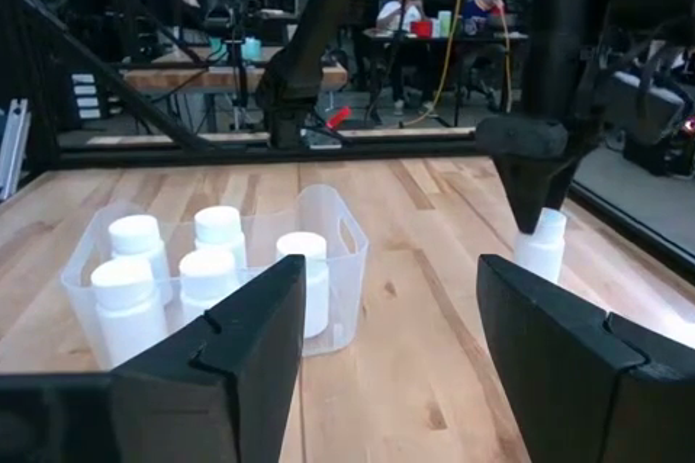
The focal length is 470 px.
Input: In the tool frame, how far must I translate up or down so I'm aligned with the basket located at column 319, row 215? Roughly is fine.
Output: 11 centimeters down.
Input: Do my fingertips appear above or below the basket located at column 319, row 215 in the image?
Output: Below.
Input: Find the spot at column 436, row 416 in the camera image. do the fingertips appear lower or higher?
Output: Higher.
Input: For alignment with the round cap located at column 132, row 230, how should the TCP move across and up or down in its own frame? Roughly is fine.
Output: 15 centimeters to the left and 6 centimeters down.
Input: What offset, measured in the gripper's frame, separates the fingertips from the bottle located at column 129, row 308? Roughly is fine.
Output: 15 centimeters to the left, 10 centimeters down and 15 centimeters forward.
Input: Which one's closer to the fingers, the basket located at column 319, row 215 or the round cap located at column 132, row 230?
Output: The round cap.
